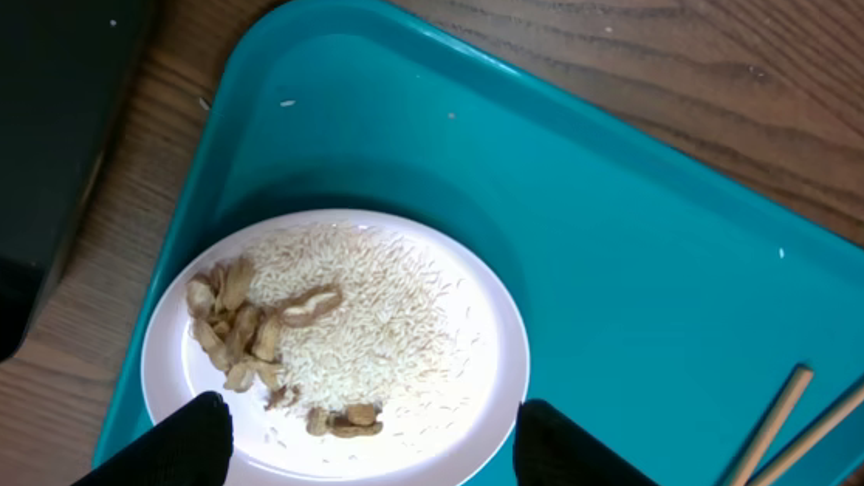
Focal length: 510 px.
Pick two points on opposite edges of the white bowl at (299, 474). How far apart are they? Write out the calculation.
Physical size ≈ 18.1 cm
Edges: (141, 363), (528, 363)
Apparent size = 528 − 141 = 387 px
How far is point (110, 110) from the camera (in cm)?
20.3
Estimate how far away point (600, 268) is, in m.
0.248
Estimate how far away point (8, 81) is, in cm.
19.8
